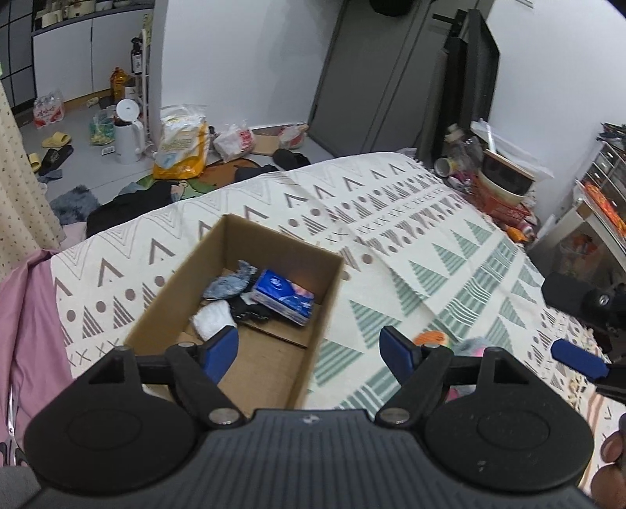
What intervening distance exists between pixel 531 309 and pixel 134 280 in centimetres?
69.6

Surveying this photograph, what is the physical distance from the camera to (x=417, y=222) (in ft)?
1.806

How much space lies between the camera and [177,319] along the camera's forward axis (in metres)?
0.287

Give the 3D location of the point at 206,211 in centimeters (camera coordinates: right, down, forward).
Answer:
(-16.6, -7.9, 44.3)

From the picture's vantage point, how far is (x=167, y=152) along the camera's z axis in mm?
1049

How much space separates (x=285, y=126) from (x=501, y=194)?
127.6 cm

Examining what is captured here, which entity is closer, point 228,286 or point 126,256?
point 228,286

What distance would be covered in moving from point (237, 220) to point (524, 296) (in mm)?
557

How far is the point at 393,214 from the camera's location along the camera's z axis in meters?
0.552

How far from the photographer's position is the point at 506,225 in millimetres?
660

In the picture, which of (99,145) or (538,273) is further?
(99,145)

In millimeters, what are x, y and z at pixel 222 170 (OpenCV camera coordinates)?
(-402, -420, 1261)

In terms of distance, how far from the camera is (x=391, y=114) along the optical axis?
48.63 inches

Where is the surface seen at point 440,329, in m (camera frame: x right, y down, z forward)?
(0.187, 0.097, 0.381)

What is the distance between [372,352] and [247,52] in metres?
1.346

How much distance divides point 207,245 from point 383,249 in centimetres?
29.7

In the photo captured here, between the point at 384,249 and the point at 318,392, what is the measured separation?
0.274 m

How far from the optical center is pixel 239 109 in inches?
50.74

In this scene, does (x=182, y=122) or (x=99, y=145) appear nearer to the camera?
(x=182, y=122)

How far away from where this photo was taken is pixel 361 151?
147.0 centimetres

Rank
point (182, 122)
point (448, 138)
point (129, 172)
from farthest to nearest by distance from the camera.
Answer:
point (129, 172), point (182, 122), point (448, 138)

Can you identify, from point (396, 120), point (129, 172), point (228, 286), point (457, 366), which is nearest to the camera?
point (457, 366)

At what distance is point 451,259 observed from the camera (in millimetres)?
504
